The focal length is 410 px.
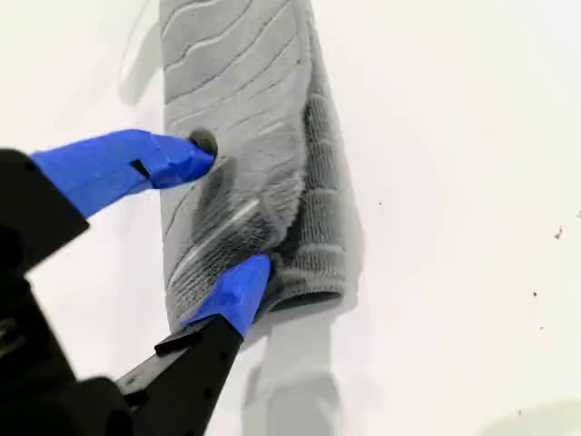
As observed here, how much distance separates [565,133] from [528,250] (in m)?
0.043

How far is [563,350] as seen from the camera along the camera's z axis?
0.129 m

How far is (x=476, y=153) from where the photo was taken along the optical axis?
15.9 centimetres

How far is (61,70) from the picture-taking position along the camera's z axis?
274 mm

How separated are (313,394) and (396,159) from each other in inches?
4.12

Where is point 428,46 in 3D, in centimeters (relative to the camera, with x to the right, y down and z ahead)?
(5.9, -7.5, 18.0)

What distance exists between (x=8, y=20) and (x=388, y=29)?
0.929 ft

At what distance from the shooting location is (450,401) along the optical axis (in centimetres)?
14.4

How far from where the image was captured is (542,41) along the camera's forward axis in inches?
6.09

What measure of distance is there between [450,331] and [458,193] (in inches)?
2.03

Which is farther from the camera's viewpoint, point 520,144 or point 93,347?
point 93,347

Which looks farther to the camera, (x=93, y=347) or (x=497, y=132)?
(x=93, y=347)

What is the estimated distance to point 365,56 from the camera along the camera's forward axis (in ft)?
0.625

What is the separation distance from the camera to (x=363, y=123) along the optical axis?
7.31 inches

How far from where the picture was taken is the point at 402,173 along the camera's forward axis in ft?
0.569

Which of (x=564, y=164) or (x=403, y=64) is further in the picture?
(x=403, y=64)

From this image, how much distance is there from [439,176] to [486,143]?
20 millimetres

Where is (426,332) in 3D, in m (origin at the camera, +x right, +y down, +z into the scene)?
(0.050, 0.043, 0.154)

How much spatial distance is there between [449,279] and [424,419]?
0.167 ft

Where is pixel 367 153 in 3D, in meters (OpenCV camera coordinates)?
(0.033, -0.029, 0.182)

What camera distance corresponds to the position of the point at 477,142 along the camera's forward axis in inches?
6.29
